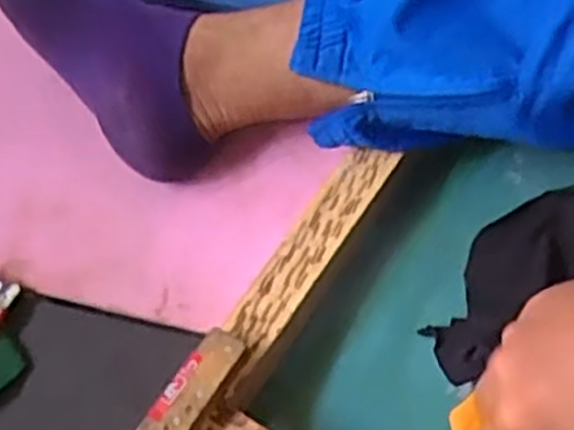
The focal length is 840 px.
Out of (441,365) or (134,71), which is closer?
(441,365)

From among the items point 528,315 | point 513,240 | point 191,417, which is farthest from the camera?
point 513,240

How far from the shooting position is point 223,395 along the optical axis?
52.6 centimetres

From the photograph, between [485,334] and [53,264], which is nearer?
[485,334]

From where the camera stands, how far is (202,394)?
516 millimetres

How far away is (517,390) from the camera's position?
0.384m

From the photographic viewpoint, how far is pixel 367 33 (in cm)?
55.4

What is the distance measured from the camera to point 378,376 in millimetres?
558

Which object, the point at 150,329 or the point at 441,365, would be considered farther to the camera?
the point at 150,329

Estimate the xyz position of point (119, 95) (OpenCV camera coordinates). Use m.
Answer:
(-0.122, -0.088, 0.639)

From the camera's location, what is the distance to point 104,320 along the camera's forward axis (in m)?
0.613

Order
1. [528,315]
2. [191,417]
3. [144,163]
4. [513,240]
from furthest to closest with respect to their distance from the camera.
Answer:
[144,163]
[513,240]
[191,417]
[528,315]

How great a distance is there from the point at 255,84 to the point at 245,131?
0.149 ft

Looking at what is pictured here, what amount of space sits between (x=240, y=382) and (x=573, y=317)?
22.7 centimetres

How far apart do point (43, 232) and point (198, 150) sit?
0.135 meters

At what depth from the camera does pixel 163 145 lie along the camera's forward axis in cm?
64.0

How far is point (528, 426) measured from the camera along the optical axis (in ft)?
1.247

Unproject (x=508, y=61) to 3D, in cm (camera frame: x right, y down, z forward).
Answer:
(13.8, -9.6, 52.1)

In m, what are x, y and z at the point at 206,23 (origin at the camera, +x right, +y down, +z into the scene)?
(-0.056, -0.136, 0.616)

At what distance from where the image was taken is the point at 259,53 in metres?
0.600

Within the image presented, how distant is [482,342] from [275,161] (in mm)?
218

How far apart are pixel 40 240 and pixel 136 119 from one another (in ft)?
0.387

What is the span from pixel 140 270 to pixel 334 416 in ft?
0.605
